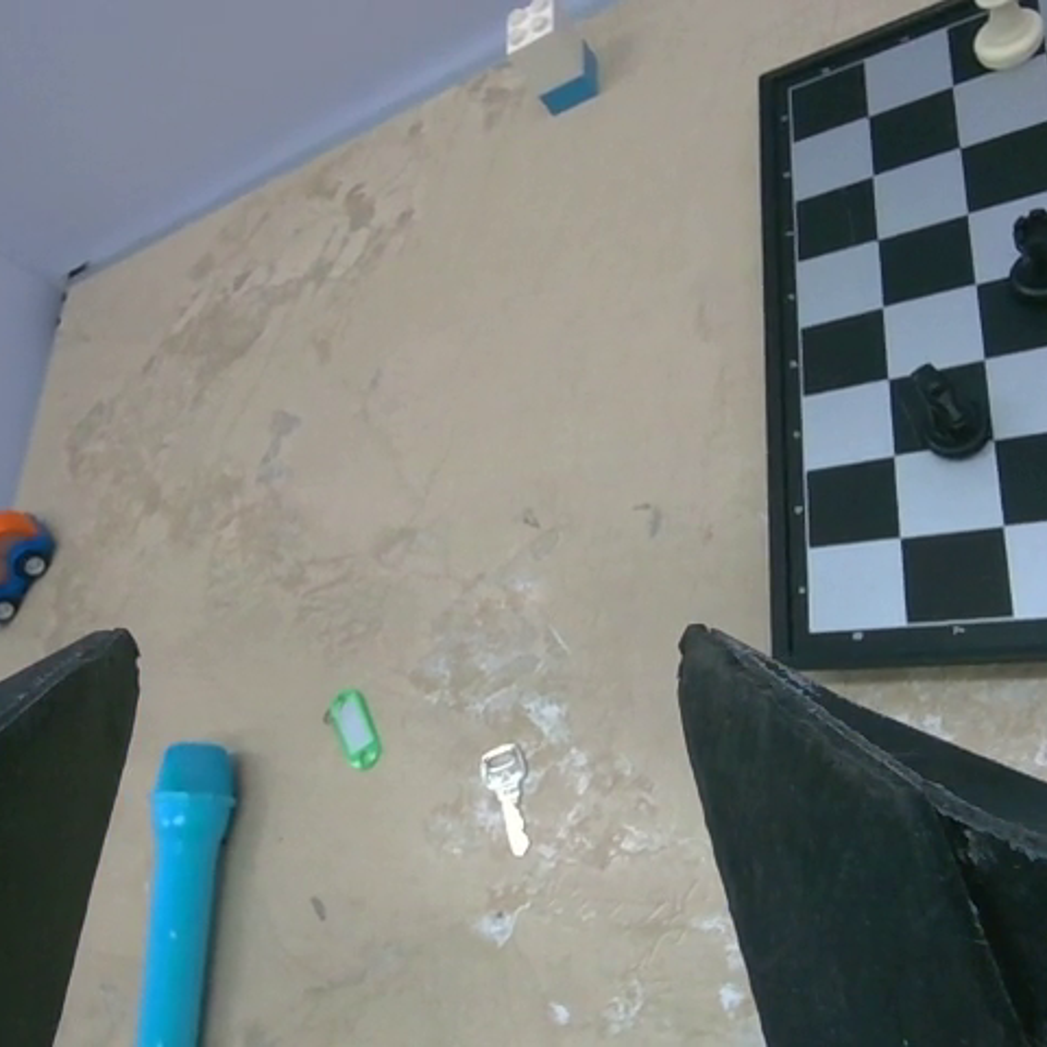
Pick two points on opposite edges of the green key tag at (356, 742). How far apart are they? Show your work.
Physical size ~ 4.6 cm
Endpoints: (340, 695), (366, 769)
Size in the image = sqrt((366 - 340)**2 + (769 - 695)**2) = 78 px
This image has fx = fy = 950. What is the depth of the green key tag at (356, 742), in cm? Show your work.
Depth = focal length * physical size / size in the image = 950 * 4.6 / 78 = 56.0 cm
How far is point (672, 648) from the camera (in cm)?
43.8
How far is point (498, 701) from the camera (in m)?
0.486
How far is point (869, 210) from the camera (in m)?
0.429
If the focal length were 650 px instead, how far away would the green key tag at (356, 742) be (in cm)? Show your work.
Depth = focal length * physical size / size in the image = 650 * 4.6 / 78 = 38.3 cm
